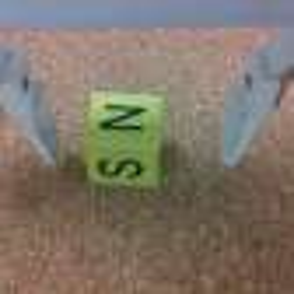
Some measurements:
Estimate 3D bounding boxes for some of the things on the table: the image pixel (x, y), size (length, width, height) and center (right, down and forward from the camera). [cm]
1. yellow cube: [124, 131], [3.5, 3.5, 3.5], [-1.1, -0.2, 18.9] cm

